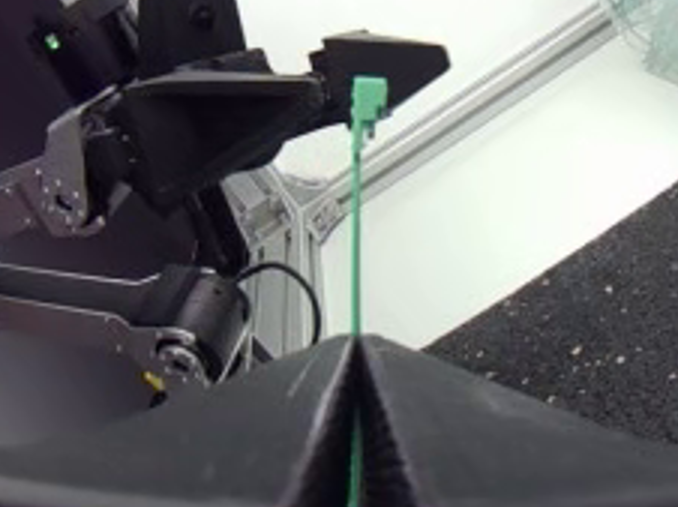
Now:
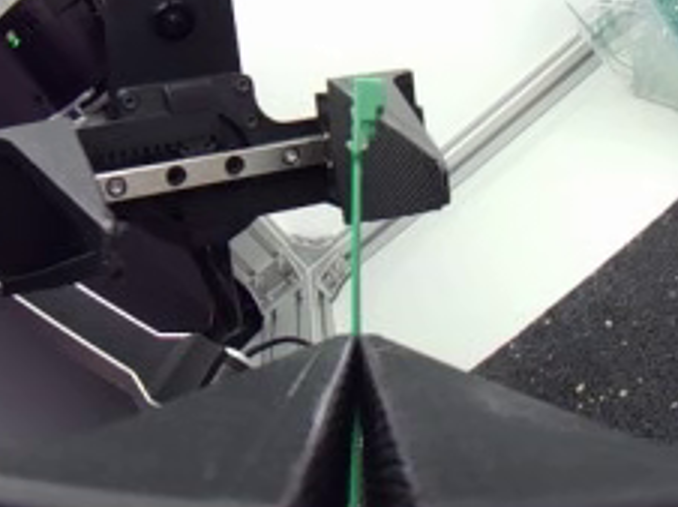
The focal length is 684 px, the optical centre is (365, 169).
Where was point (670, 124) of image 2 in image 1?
out of view
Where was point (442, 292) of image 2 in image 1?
[437, 242]
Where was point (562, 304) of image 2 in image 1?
[562, 266]
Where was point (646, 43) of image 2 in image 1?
[665, 19]
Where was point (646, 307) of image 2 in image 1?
[648, 277]
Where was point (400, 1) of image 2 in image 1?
out of view
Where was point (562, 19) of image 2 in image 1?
out of view
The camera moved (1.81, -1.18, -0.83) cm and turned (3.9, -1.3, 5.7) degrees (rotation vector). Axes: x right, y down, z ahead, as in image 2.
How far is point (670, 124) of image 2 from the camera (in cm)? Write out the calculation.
Same point in image 1: out of view, so can't triangulate
Estimated depth ≈ 59.8 cm
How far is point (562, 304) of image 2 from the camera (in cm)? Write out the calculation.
Same point in image 1: (562, 266)
Lens distortion: too large to triangulate
Estimated depth ≈ 49.6 cm
